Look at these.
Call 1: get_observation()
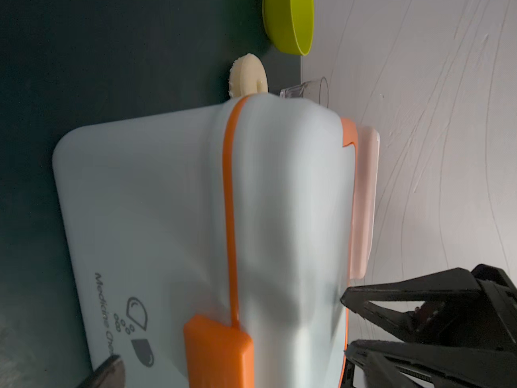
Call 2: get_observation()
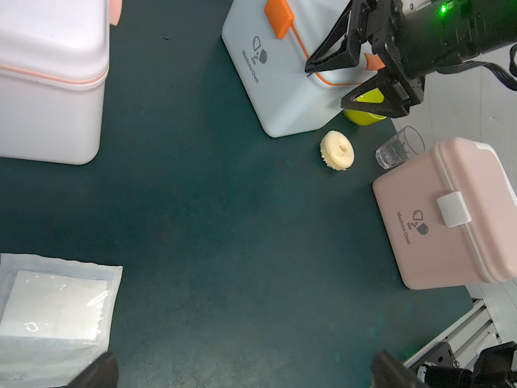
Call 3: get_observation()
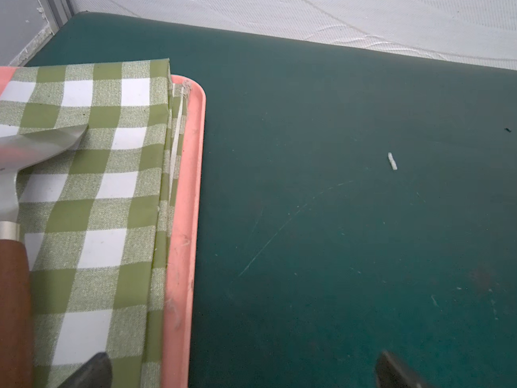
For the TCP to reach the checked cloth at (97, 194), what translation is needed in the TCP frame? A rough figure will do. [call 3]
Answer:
Go 10 centimetres to the left, 2 centimetres up and 10 centimetres forward.
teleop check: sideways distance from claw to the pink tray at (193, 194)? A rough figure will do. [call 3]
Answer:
Roughly 4 centimetres to the left for the pink tray at (193, 194).
